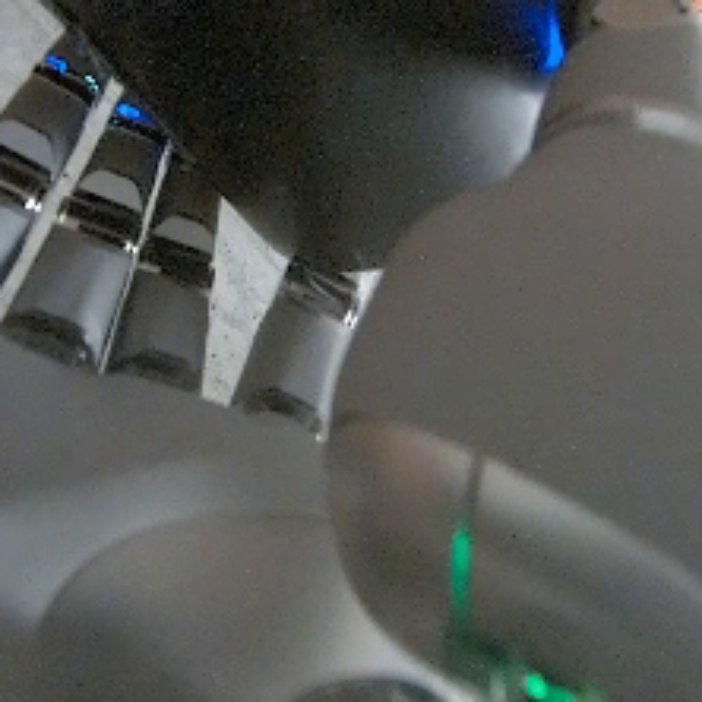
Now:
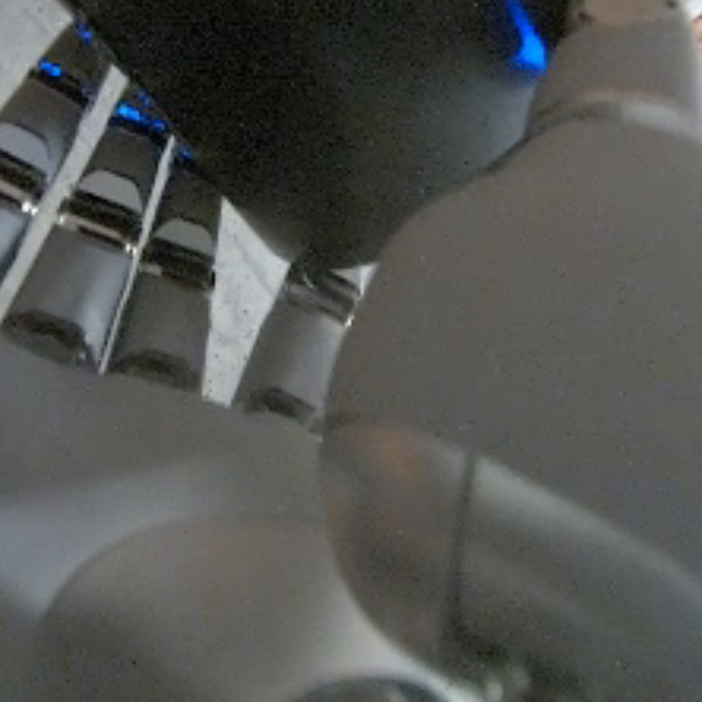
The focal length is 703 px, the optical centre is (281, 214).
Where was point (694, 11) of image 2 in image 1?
out of view
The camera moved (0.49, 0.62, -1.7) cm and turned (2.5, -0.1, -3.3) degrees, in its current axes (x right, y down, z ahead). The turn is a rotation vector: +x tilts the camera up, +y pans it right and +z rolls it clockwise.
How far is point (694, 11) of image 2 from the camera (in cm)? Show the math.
In image 1: out of view, so can't triangulate
Depth by eye ≈ 68.5 cm
